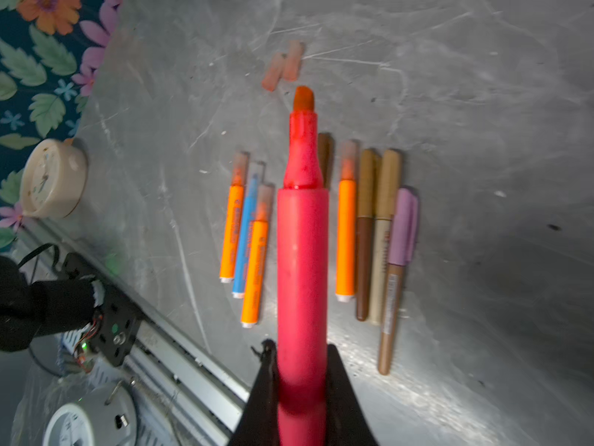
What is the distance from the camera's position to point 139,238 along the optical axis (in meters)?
0.34

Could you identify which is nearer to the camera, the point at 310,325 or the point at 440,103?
the point at 310,325

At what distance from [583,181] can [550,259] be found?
0.175 ft

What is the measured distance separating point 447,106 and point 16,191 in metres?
0.72

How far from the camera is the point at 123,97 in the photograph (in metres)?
0.41

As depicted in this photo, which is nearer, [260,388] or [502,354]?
[260,388]

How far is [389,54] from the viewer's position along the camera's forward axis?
0.767 ft

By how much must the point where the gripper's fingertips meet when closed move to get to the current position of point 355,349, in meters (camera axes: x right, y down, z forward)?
(0.050, 0.050, 0.117)

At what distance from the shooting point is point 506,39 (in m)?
0.20

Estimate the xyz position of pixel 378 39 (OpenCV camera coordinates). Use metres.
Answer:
(0.079, -0.167, 0.240)

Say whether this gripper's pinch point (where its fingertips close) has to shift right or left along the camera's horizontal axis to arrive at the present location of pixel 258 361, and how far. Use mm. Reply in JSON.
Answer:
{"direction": "left", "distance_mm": 37}

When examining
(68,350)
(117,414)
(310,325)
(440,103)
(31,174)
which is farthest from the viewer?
(31,174)

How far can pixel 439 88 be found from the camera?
212mm

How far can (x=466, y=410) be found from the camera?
0.18m

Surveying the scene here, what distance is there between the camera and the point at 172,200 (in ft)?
1.07

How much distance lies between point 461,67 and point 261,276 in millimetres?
248

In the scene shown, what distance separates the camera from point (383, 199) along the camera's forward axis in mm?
208

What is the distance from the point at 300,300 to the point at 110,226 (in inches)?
16.41

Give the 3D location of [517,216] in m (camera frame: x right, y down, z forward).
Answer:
(0.158, -0.004, 0.181)

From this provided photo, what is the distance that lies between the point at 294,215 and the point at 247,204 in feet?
0.66

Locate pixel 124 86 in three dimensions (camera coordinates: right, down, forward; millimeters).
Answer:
(-291, -215, 412)

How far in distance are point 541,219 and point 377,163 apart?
0.12 metres

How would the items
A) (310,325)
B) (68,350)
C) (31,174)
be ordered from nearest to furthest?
(310,325) → (68,350) → (31,174)

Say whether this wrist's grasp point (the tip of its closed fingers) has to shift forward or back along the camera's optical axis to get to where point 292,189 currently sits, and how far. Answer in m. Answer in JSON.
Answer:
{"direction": "back", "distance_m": 0.026}

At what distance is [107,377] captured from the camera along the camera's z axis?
1.063 ft

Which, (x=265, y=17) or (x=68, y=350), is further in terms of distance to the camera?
(x=68, y=350)

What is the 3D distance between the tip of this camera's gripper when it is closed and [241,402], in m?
0.20
